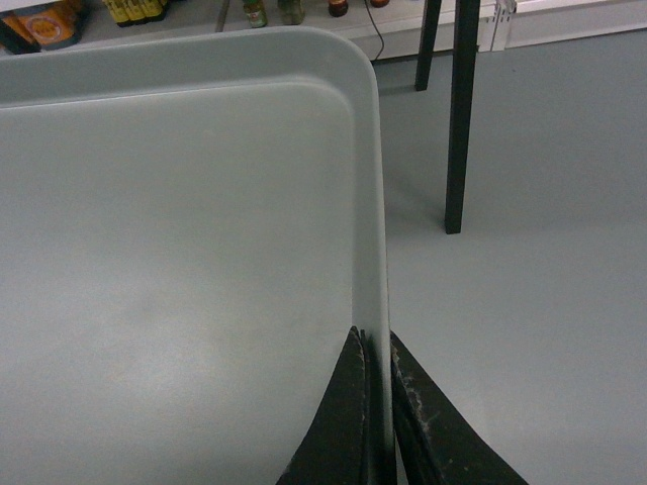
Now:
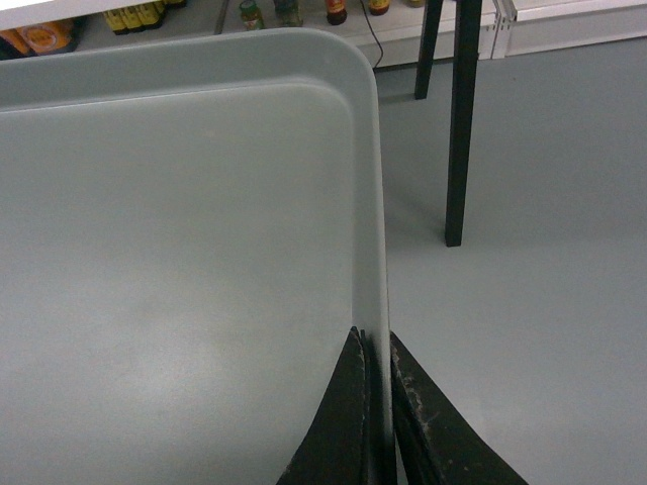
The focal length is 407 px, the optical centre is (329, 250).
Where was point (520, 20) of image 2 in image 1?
[519, 12]
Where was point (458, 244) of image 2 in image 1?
[457, 231]
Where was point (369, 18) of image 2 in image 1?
[370, 10]
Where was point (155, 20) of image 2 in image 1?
[158, 12]
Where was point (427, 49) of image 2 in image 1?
[427, 40]
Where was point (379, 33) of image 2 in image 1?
[380, 25]
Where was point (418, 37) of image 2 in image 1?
[418, 29]
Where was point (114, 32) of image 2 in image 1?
[118, 24]
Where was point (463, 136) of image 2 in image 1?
[462, 126]
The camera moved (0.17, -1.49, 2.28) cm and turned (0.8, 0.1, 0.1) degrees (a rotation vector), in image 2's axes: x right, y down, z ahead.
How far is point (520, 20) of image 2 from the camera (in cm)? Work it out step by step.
In image 1: (519, 12)
Lens distortion: small
With the camera's turn undone = (519, 12) rotated by (-0.8, -0.1, -0.1) degrees = (516, 19)
Parallax in x = 516 − 520 = -4 px, too small to triangulate
Depth ≈ 122.5 cm
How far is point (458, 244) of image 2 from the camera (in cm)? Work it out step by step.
In image 1: (457, 231)
Lens distortion: small
With the camera's turn undone = (457, 231) rotated by (-0.8, -0.1, -0.1) degrees = (456, 236)
Parallax in y = 236 − 244 = -8 px, too small to triangulate
Depth ≈ 104.5 cm
